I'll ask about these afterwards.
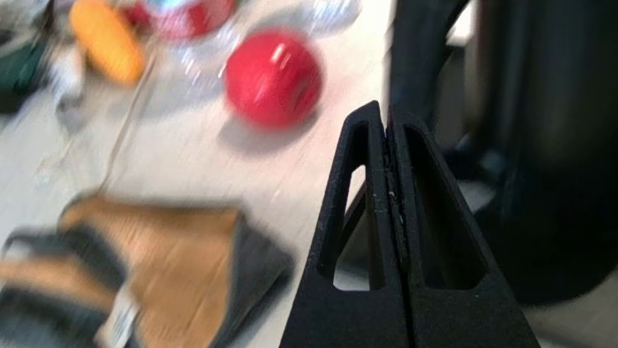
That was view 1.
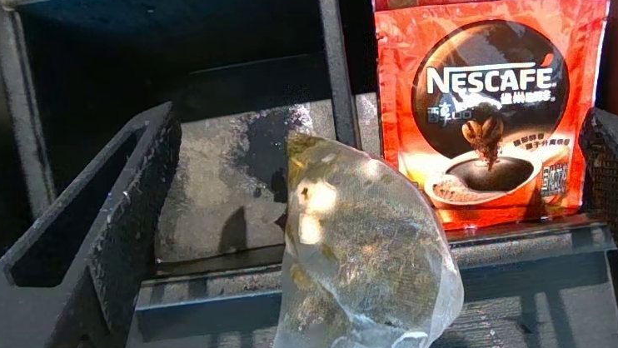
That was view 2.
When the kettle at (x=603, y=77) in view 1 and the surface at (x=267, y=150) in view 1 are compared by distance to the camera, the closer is the kettle at (x=603, y=77) in view 1.
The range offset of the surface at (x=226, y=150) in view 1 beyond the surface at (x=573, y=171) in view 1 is fifteen centimetres.
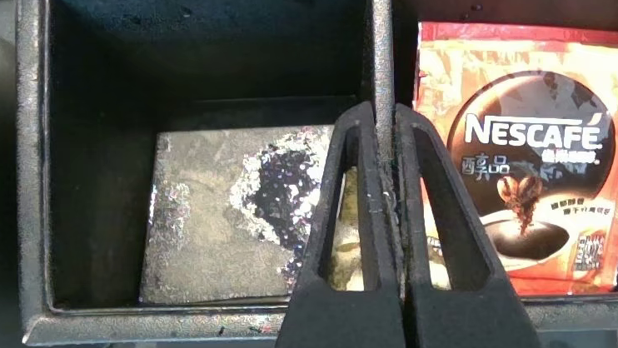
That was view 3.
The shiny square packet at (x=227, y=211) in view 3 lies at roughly twenty-two centimetres from the camera.
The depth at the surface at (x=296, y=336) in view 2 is twelve centimetres.
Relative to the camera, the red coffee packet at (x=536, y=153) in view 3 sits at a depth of sixteen centimetres.
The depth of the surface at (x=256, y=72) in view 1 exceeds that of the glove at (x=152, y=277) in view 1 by seven centimetres.
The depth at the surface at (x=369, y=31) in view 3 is fifteen centimetres.
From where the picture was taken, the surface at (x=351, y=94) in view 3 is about twenty-two centimetres away.
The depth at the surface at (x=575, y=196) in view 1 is thirty-one centimetres.
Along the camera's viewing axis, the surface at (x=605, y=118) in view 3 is sixteen centimetres out.
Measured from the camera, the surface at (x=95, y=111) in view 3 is seventeen centimetres away.
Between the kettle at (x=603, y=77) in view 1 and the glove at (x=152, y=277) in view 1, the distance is twenty-seven centimetres.
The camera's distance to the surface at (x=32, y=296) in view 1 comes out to thirty-five centimetres.
